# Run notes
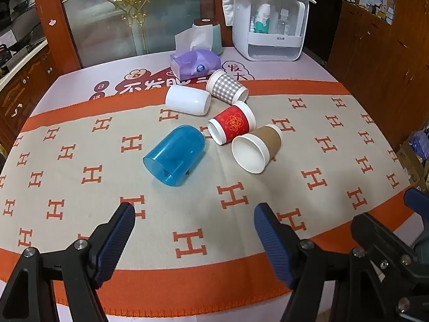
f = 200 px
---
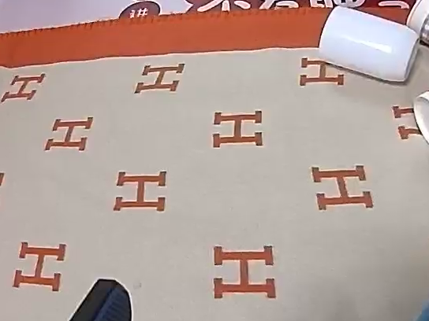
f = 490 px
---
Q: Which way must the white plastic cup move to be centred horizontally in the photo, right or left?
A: left
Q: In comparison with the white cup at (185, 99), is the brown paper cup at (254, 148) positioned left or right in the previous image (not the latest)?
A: right
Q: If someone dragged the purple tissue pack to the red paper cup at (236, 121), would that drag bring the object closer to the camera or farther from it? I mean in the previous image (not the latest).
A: closer
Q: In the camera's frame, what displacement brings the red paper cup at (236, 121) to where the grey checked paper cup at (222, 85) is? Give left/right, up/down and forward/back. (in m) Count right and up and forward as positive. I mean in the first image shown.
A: -0.015, 0.106, 0.086
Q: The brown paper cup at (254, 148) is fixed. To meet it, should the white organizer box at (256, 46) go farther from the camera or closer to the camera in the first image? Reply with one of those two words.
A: closer
